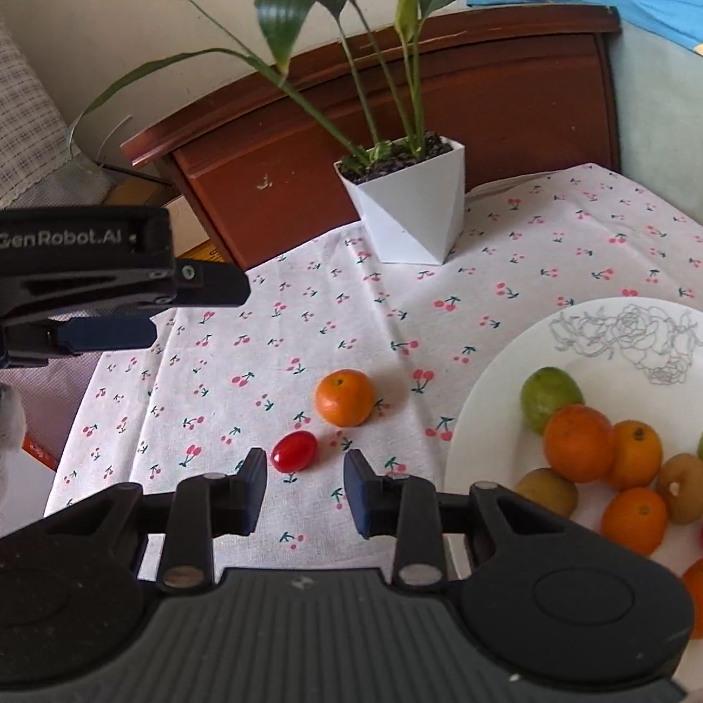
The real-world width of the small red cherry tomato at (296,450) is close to 0.03 m.
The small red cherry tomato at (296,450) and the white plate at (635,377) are 0.19 m apart.
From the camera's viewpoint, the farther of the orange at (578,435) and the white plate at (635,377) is the white plate.
